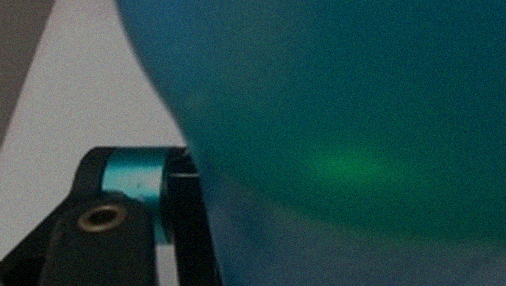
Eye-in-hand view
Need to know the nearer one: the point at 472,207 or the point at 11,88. point at 472,207
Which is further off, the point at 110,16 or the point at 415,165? point at 110,16
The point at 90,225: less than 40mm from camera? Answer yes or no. No
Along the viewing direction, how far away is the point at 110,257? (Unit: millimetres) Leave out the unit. 68
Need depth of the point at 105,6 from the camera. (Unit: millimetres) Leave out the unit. 324
